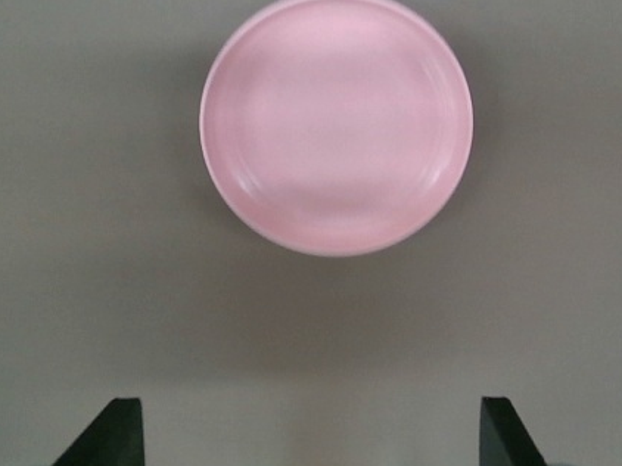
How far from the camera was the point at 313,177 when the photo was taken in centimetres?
44.7

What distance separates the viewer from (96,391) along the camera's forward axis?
1.814 feet

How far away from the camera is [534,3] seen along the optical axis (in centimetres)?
38.8

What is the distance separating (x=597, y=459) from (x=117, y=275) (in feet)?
1.687

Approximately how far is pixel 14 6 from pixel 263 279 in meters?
0.275

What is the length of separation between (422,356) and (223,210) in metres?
0.227

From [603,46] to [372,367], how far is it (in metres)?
0.337

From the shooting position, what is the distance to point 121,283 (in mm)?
499

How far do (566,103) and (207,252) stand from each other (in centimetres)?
31.2

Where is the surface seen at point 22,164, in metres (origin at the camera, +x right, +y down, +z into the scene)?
(-0.221, -0.053, 0.450)

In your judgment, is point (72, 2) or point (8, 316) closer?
point (72, 2)

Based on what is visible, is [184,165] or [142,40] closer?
[142,40]

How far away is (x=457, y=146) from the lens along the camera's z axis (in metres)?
0.415

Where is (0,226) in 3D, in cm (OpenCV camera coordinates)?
(-24.9, -0.6, 47.5)

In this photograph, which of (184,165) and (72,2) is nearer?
(72,2)

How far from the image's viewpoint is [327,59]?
1.329 ft

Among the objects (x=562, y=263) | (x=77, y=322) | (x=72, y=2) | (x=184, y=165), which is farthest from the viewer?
(x=77, y=322)

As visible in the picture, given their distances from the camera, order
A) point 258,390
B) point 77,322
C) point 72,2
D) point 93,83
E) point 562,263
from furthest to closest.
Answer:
point 258,390 → point 77,322 → point 562,263 → point 93,83 → point 72,2

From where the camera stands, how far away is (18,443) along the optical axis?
582 mm

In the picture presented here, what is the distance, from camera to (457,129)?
411 mm

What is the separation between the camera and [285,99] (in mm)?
420

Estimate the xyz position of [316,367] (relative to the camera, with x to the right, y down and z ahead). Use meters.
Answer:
(0.005, 0.124, 0.538)

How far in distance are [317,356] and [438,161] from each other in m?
0.216
